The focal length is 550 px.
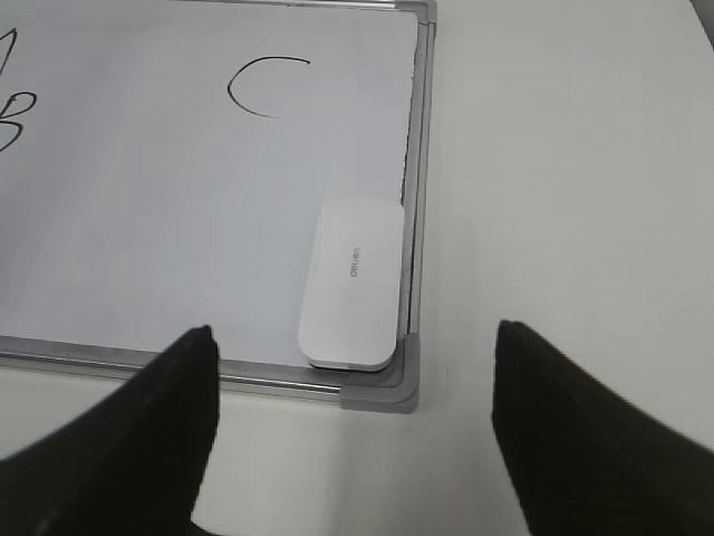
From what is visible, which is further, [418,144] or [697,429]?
[418,144]

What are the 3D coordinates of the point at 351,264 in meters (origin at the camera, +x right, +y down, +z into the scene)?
(-0.005, 0.011, 0.362)

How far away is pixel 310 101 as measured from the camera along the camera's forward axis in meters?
0.50

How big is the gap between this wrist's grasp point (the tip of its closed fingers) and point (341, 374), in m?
0.22

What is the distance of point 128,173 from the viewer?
44.6cm

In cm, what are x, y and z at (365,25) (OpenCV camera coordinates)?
(0.6, -23.0, 56.9)

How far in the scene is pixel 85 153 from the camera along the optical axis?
46.1cm

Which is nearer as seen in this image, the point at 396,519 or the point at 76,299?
the point at 396,519

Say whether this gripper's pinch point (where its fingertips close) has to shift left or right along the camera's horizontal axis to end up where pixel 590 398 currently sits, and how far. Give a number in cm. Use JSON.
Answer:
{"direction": "right", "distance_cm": 3.8}

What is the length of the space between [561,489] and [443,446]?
0.789ft

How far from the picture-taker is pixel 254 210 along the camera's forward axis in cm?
42.0

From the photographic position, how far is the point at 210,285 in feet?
1.24

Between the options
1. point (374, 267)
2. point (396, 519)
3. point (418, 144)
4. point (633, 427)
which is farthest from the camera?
point (418, 144)

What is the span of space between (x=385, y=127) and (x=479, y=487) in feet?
0.96

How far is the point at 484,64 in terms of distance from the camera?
0.53m

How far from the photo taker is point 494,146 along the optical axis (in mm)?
465

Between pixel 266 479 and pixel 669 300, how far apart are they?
28.5 centimetres

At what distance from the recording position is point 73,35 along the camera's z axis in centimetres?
56.6

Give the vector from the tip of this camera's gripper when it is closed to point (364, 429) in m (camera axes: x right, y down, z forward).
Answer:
(0.004, 0.081, 0.202)

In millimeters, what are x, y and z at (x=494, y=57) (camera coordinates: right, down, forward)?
(132, -186, 539)

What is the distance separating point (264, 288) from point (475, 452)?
0.17m

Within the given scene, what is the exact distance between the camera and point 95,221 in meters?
0.42

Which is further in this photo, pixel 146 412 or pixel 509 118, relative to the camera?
pixel 509 118

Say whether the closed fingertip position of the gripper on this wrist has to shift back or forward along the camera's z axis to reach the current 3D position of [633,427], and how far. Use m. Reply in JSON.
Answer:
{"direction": "back", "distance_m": 0.041}

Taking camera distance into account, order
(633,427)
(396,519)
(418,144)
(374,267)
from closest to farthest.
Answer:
1. (633,427)
2. (396,519)
3. (374,267)
4. (418,144)

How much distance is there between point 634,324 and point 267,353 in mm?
240

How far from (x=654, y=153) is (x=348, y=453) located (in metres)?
0.35
